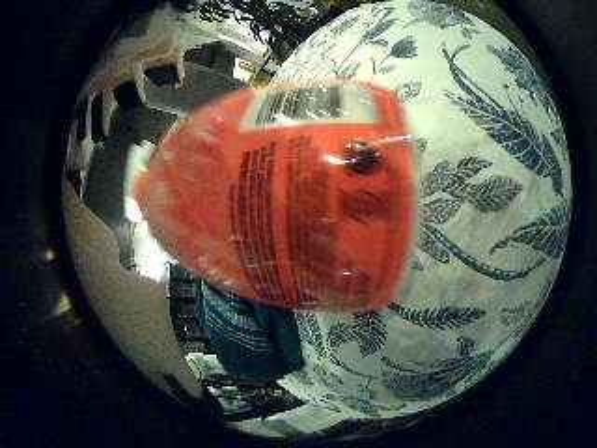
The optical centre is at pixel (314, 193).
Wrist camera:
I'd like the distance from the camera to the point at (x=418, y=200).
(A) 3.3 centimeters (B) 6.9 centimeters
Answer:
(B) 6.9 centimeters
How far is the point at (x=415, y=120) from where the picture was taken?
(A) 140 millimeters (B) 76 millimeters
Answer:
(B) 76 millimeters
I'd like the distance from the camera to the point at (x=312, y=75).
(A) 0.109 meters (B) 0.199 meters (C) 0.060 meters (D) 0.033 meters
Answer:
(B) 0.199 meters
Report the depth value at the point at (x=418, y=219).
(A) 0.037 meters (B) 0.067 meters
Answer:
(B) 0.067 meters
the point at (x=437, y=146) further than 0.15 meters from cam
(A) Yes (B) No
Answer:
(B) No
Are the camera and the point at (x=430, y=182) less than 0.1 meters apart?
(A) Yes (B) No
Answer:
(A) Yes
